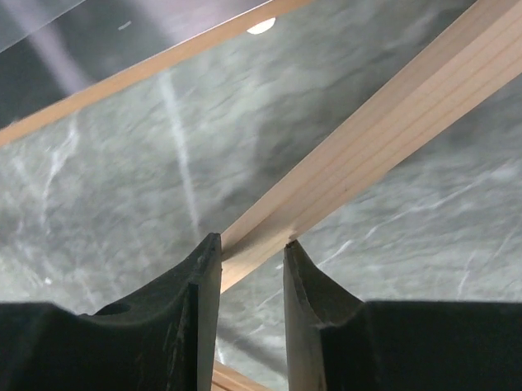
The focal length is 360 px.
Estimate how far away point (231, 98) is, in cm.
14.5
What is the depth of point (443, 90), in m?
0.098
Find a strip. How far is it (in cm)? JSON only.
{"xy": [505, 33], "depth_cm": 8.6}
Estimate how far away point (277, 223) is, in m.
0.143
